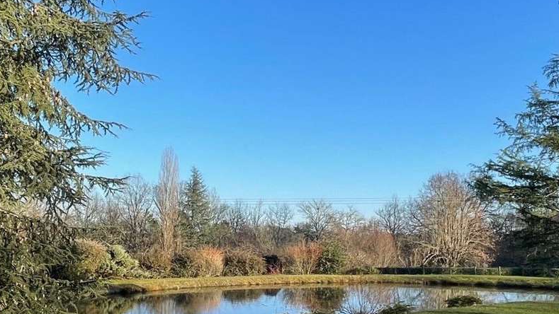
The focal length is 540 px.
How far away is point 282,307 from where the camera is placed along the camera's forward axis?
19.0 metres

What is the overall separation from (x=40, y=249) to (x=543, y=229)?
10.7 m

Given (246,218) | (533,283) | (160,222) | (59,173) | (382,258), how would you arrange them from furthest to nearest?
(246,218) → (382,258) → (160,222) → (533,283) → (59,173)

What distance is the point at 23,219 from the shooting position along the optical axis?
7.04 metres

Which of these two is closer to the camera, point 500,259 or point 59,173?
point 59,173

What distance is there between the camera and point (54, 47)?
7336 mm

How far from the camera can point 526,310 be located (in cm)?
1428

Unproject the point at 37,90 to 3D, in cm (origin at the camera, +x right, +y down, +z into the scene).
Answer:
(-296, -81, 658)

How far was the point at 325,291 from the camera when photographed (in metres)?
24.8

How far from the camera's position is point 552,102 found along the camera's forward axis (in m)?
12.7

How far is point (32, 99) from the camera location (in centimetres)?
666

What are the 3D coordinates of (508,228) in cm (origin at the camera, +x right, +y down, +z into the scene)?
(1638, 512, 3887)

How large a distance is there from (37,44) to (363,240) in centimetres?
3811

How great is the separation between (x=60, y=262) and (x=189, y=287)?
18281 mm

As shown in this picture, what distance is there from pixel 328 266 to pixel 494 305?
17.7 m

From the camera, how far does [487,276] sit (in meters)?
30.8

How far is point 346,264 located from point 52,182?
28772 mm

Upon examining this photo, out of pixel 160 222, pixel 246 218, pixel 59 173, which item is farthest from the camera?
pixel 246 218

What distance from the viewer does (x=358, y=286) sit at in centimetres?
2748

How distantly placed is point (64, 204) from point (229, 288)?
63.7 ft

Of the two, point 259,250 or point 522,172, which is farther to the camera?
point 259,250

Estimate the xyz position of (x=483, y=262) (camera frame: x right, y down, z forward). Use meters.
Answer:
(14.34, 7.42, 38.07)

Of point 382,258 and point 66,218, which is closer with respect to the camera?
point 66,218
